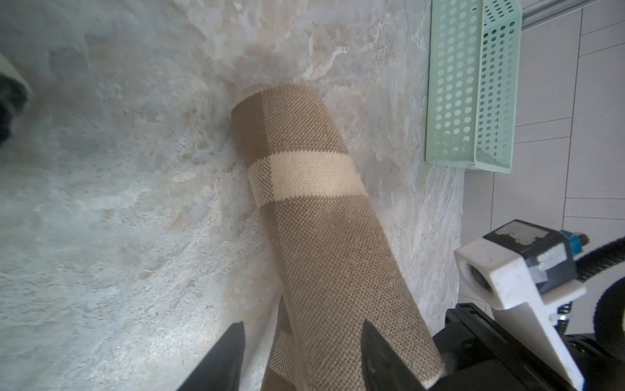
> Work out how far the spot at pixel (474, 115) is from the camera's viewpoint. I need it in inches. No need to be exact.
That's 14 inches.
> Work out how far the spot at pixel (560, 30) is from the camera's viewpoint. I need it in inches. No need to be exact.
That's 19 inches.
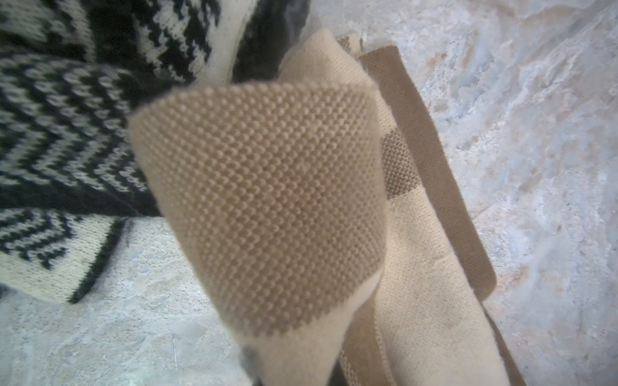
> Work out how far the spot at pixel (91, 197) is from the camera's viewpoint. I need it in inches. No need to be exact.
That's 4 inches.
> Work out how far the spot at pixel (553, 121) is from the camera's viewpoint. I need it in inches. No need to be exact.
That's 5 inches.
